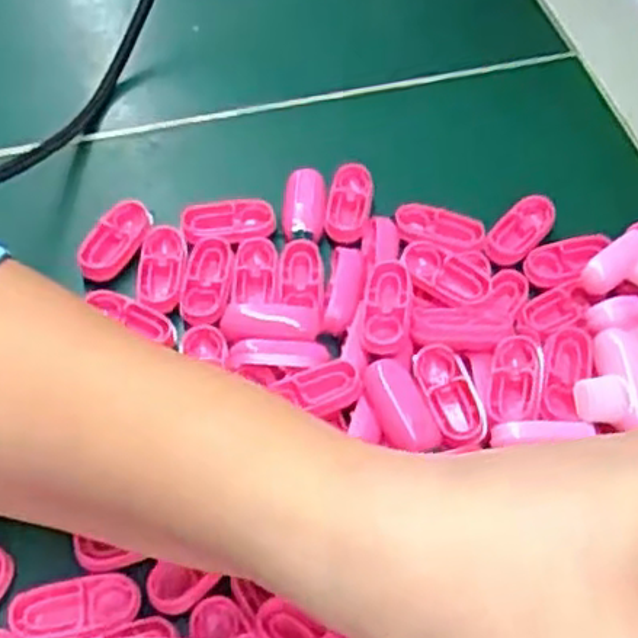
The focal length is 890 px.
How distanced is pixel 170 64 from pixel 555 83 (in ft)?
0.59

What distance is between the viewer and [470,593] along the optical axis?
0.543 ft

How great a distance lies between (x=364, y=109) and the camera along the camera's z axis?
1.272 feet

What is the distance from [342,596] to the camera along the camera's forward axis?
177mm

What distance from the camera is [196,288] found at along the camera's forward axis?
1.019 feet

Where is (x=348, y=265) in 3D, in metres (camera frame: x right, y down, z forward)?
(0.010, -0.019, 0.316)

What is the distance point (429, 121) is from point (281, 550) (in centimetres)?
26.2

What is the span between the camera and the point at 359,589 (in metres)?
0.17

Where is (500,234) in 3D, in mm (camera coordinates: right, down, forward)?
(68, -32, 331)

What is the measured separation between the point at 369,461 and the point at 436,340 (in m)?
0.10

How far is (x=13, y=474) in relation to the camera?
217 millimetres

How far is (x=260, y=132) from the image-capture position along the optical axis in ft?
1.24

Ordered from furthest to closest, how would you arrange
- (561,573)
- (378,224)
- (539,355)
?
(378,224) > (539,355) > (561,573)

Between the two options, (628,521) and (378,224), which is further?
(378,224)

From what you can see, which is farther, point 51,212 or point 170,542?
point 51,212

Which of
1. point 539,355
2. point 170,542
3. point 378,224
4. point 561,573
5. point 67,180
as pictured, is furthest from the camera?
point 67,180

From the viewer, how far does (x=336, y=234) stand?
1.073ft

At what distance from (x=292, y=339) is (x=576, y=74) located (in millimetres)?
201

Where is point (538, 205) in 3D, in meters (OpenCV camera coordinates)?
(0.083, -0.043, 0.335)

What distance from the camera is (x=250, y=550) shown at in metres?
0.19

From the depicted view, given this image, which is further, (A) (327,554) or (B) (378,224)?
(B) (378,224)

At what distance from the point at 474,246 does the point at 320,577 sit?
0.571 ft

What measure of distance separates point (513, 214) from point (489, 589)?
0.634 ft
